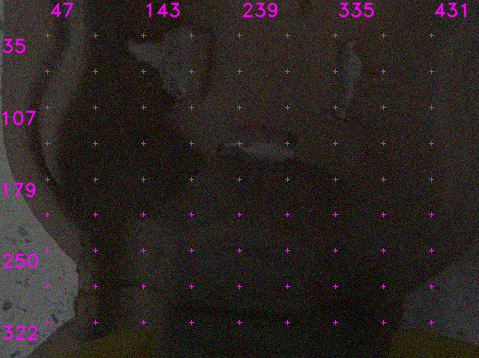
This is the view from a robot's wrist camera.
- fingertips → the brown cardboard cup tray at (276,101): 2.7 inches
